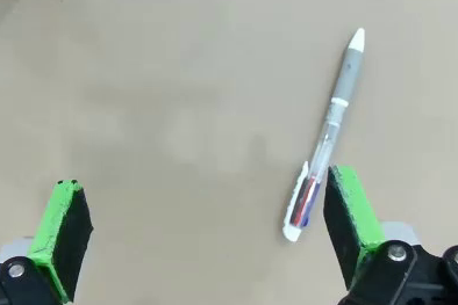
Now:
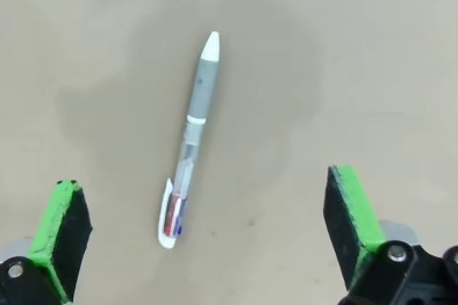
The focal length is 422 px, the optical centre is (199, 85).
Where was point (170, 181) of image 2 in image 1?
[307, 164]
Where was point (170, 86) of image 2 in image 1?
[320, 69]
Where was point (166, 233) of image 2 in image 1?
[293, 224]
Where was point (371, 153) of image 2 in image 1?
out of view
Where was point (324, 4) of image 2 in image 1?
[436, 27]
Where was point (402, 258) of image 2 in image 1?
on the gripper
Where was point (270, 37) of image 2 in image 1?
[399, 44]
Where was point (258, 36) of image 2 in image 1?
[390, 41]
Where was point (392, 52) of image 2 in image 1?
out of view
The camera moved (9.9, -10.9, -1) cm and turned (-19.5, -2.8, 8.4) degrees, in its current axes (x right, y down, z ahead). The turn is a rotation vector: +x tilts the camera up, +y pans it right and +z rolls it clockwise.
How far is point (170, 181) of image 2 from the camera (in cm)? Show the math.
Match in image 1: (307, 164)
Lens distortion: small
With the camera's turn undone = (307, 164) rotated by (19.5, 2.8, -8.4) degrees = (329, 1)
Disparity in y = 1 - 181 = -180 px
Pixels from centre = 1 - 85 = -84 px
Depth = (focal length * move down - pixels from centre * move ahead) / disparity = (422 * (-10.9) - (-84) * (-1)) / (-180) = (-4599.8 - 84) / (-180) = -4683.8 / (-180) = 26.0 cm
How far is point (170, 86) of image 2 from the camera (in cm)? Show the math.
Match in image 1: (320, 69)
Lens distortion: small
With the camera's turn undone = (320, 69) rotated by (19.5, 2.8, -8.4) degrees = (339, -106)
Disparity in y = -106 - 86 = -192 px
Pixels from centre = -106 - 85 = -191 px
Depth = (focal length * move down - pixels from centre * move ahead) / disparity = (422 * (-10.9) - (-191) * (-1)) / (-192) = (-4599.8 - 191) / (-192) = -4790.8 / (-192) = 25.0 cm
